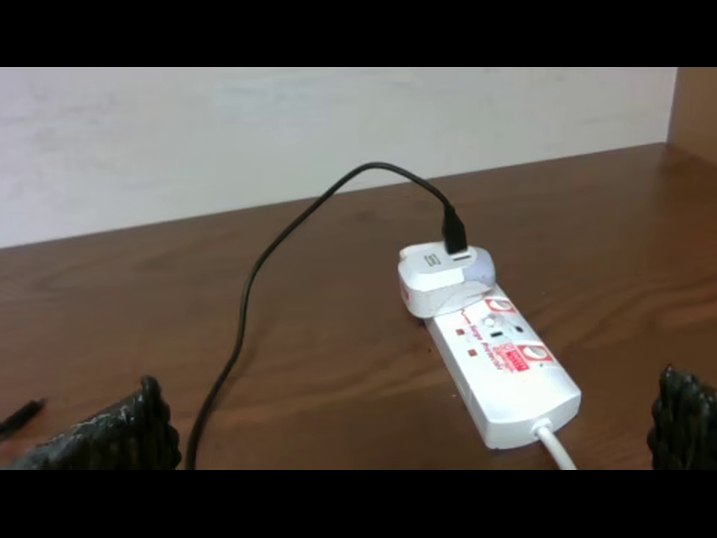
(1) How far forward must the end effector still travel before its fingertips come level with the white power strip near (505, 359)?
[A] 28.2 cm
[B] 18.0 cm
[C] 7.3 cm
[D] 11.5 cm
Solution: B
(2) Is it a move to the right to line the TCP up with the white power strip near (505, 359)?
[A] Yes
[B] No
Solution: A
